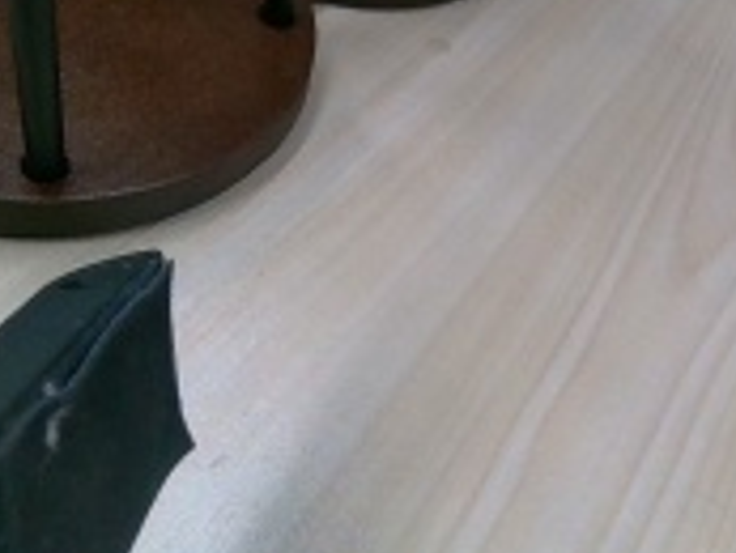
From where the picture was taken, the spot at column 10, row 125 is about 17 centimetres away.
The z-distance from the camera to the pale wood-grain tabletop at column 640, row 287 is 19 centimetres.
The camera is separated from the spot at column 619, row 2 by 25 centimetres.
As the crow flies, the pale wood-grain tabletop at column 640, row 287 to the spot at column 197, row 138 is 10 centimetres.
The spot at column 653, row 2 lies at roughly 26 centimetres from the camera.
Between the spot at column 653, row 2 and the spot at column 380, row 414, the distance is 16 centimetres.
